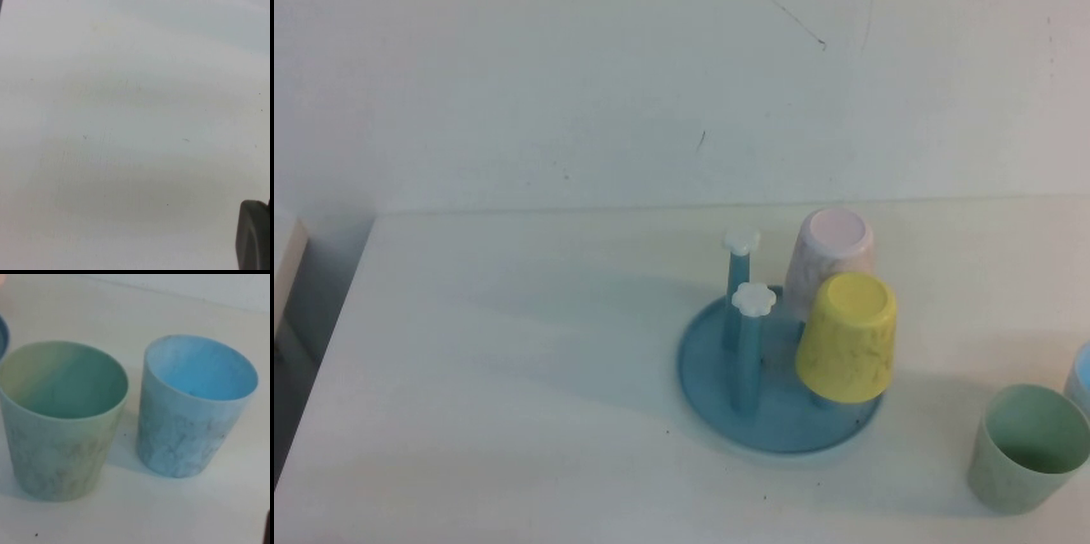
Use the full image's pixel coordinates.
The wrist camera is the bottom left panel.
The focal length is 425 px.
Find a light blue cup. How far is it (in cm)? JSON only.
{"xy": [194, 409], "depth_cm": 27.4}
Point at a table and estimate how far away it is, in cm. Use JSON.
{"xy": [185, 529], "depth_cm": 29.6}
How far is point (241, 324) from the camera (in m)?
0.552
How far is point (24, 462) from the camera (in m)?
0.264
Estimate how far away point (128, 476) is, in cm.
32.3
